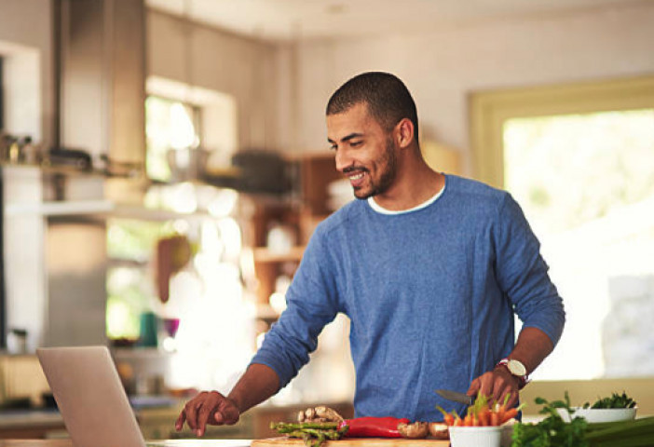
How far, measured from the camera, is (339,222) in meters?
2.72

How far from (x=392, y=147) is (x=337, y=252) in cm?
30

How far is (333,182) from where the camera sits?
702 cm

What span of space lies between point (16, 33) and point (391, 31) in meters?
2.61

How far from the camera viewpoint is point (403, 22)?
6938mm

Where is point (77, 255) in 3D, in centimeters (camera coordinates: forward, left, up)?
(564, 127, -16)

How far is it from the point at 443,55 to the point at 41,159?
310 centimetres

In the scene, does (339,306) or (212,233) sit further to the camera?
(212,233)

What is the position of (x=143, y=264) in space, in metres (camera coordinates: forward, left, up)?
(6.34, 1.05, -0.23)

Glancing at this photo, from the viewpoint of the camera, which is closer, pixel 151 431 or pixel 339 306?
pixel 339 306

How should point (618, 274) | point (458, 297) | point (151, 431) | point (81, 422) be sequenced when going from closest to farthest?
point (81, 422)
point (458, 297)
point (151, 431)
point (618, 274)

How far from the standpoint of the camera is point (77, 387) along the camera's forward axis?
2.09m

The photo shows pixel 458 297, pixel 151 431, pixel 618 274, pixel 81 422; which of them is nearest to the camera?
pixel 81 422

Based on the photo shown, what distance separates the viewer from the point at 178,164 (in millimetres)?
5367

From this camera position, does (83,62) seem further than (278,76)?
No

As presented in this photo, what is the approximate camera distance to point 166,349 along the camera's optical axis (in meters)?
6.27

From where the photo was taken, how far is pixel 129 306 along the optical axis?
20.5 ft

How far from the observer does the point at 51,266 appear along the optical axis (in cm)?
557

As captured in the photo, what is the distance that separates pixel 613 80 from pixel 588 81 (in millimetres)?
151

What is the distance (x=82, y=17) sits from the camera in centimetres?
567

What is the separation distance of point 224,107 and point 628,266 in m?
2.73

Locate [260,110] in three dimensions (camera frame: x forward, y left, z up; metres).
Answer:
(7.37, 0.44, 0.76)

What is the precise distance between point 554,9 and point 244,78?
6.71ft
